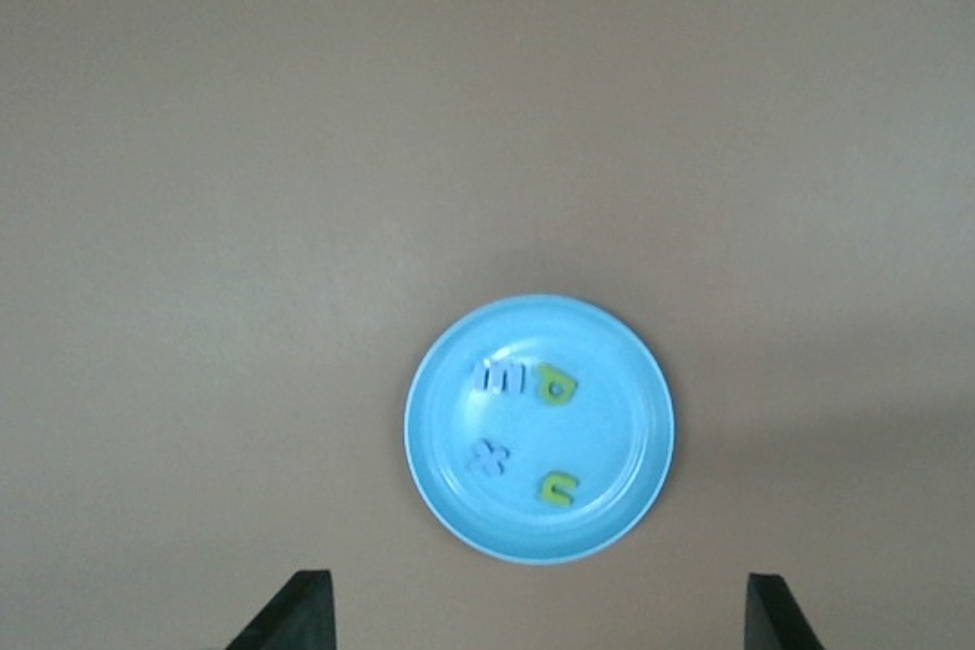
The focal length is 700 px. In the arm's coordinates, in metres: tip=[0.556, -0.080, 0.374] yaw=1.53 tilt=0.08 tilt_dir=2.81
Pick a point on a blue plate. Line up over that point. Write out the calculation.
Blue plate: pixel (538, 408)
Spot straight below the gripper: (560, 425)
Gap right in the image ≈ -0.017 m
Gap up in the image ≈ 0.012 m
Image right, in the arm's axes = (cos(yaw), sin(yaw)) = (cos(1.53), sin(1.53)) = (0.041, 0.999)
Image up, in the arm's axes = (-sin(yaw), cos(yaw)) = (-0.999, 0.041)
Move = gap right × image right + gap up × image up = -0.017 × (0.041, 0.999) + 0.012 × (-0.999, 0.041) = (-0.013, -0.016) m
Goal = tip + move = (0.556, -0.080) + (-0.013, -0.016) = (0.543, -0.096) m
Distance to move = √((-0.013)² + (-0.016)²) = 0.021 m
Lined up to begin with (within 0.02 m)? 0.021 ≥ 0.02, so no
